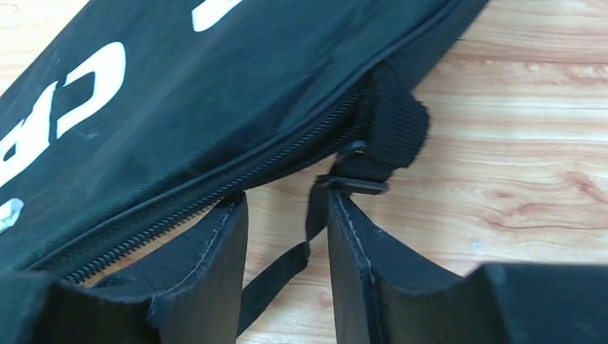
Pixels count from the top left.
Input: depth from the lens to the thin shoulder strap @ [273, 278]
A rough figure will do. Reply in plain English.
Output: 22 centimetres or so.
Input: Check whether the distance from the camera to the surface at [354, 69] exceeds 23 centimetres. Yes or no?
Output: no
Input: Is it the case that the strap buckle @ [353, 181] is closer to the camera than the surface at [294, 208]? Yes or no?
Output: yes
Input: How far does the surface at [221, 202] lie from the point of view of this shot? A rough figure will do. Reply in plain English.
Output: I'd estimate 13 centimetres.
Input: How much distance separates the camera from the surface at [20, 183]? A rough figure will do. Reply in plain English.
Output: It's 16 centimetres away.
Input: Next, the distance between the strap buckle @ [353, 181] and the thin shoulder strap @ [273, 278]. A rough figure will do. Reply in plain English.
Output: approx 10 centimetres
